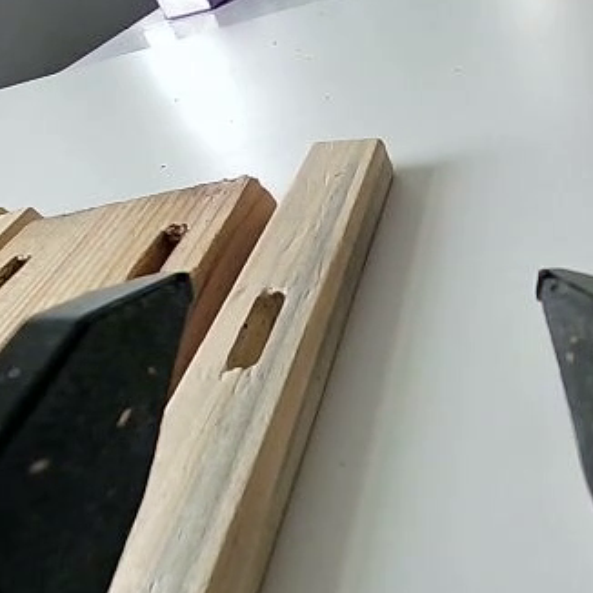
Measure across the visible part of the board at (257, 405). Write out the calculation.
True span ≈ 3.7 cm
Endpoints: (183, 381), (309, 423)
Span in pixels = √((309 - 183)² + (423 - 381)²) = 133 px
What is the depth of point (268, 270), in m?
0.184
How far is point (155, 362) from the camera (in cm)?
8.8
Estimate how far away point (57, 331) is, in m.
0.072
